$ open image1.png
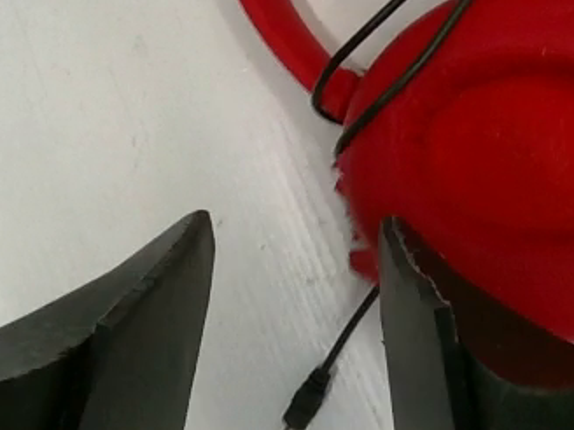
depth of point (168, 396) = 11.7 centimetres
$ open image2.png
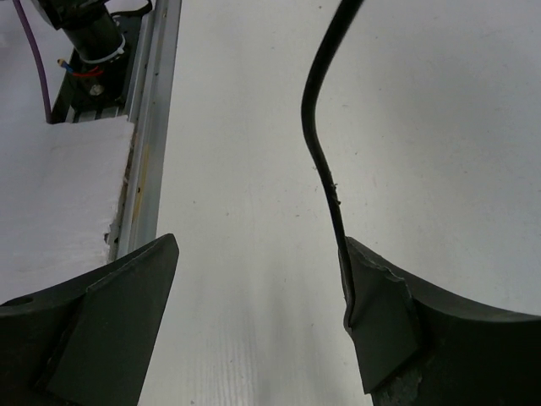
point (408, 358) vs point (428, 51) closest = point (408, 358)
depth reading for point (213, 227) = 30.7 centimetres
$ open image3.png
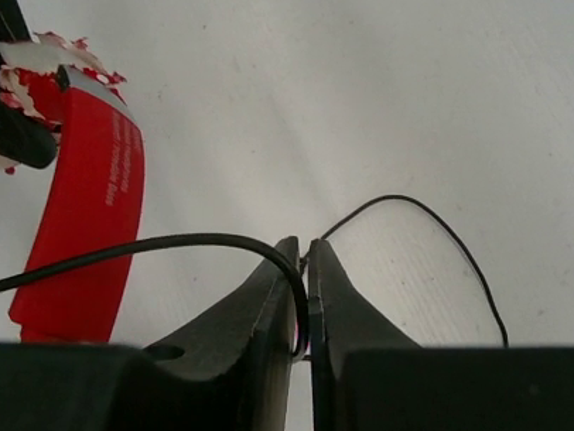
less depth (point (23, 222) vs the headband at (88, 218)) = the headband at (88, 218)
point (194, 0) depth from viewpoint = 38.1 centimetres
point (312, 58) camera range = 36.3 centimetres
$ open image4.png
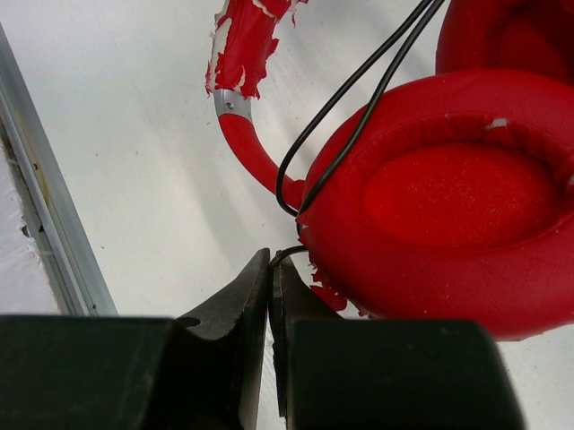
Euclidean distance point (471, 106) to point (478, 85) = 0.7 centimetres
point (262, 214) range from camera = 26.3 centimetres
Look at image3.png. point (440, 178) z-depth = 33.8 centimetres
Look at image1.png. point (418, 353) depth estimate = 10.3 centimetres
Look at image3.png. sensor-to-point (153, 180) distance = 35.6 centimetres
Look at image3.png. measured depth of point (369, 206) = 33.9 centimetres
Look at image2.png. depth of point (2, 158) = 39.9 centimetres
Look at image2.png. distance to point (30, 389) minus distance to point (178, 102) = -34.1 centimetres
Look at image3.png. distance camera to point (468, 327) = 31.9 centimetres
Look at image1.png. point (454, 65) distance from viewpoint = 15.0 centimetres
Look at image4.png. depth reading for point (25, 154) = 31.6 centimetres
